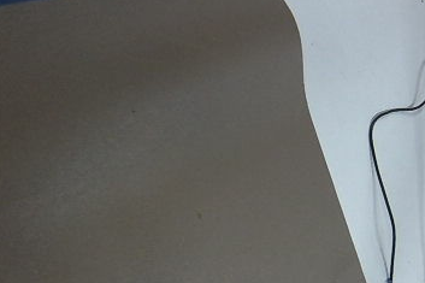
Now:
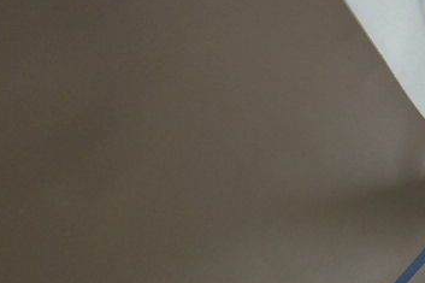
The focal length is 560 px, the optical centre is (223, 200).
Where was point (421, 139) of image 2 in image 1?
out of view
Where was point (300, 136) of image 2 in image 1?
out of view
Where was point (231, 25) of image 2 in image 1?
[207, 235]
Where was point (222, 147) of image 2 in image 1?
out of view
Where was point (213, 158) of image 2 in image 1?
out of view
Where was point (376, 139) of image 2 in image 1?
out of view
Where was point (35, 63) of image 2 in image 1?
out of view
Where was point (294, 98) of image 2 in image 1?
out of view
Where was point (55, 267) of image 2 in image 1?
out of view
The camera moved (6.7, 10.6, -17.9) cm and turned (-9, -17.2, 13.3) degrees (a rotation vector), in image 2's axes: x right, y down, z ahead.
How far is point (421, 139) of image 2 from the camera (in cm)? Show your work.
In image 1: out of view, so can't triangulate
Estimated depth ≈ 51.5 cm
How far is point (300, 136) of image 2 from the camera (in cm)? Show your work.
In image 1: out of view, so can't triangulate
Estimated depth ≈ 46.5 cm
